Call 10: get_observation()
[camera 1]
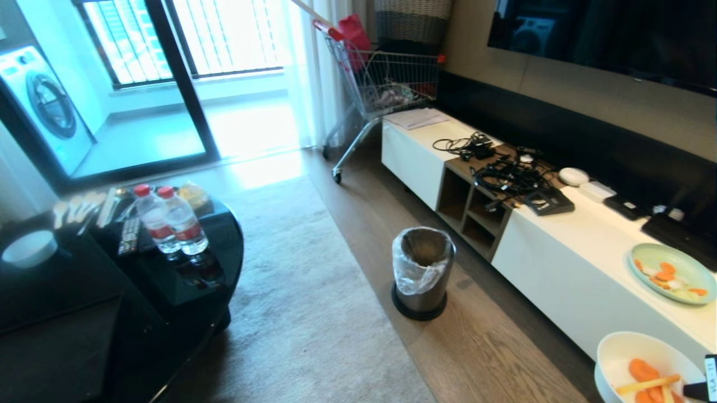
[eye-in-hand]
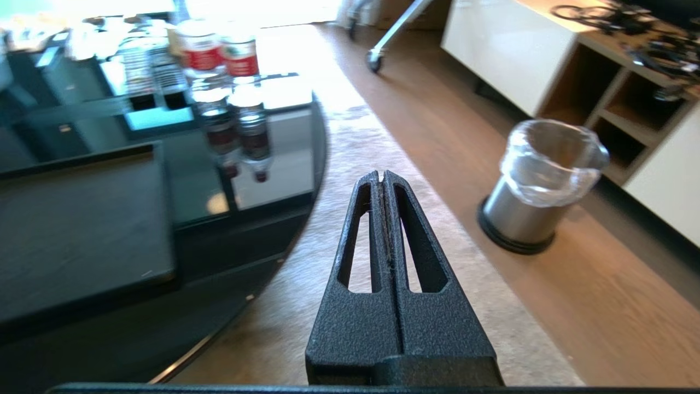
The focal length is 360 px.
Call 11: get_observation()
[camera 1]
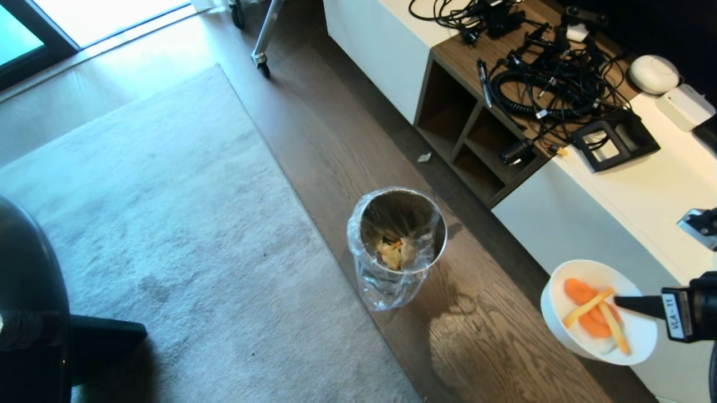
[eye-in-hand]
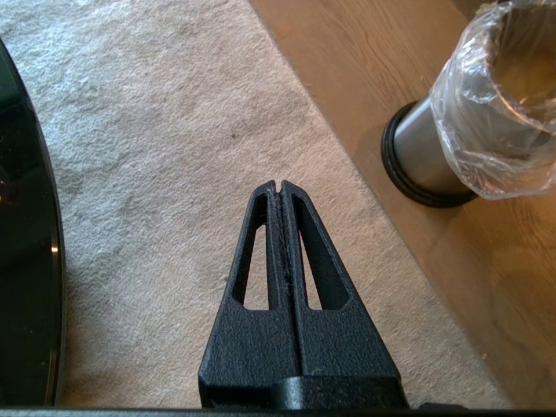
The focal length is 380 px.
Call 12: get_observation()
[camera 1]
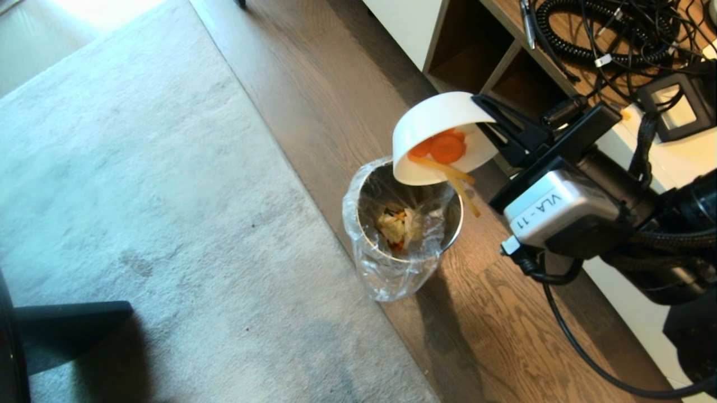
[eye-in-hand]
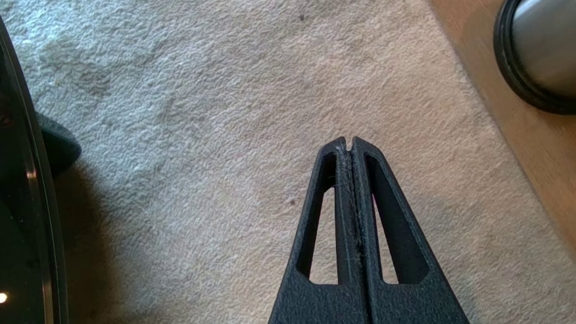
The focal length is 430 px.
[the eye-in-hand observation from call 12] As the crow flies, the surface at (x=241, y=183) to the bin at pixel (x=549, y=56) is 47.8 cm.
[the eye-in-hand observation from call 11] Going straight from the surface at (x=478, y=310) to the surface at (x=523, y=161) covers 34.8 cm.
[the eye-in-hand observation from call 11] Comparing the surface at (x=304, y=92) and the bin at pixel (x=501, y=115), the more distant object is the surface at (x=304, y=92).
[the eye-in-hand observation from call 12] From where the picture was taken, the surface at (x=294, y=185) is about 65.4 cm away.
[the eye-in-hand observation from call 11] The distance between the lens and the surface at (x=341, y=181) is 77.2 cm.
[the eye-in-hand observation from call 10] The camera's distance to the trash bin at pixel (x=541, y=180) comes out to 81.8 cm.
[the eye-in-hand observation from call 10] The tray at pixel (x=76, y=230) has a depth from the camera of 44.2 cm.
